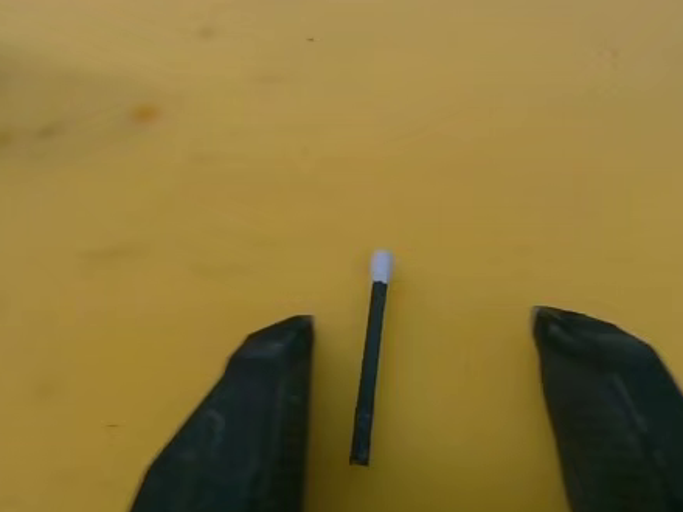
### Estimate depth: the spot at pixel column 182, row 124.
145 millimetres

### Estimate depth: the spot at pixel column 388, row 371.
99 millimetres

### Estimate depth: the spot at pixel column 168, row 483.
64 millimetres

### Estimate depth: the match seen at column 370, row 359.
98 millimetres

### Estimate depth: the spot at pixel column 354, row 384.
98 millimetres

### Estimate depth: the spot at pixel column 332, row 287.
111 millimetres

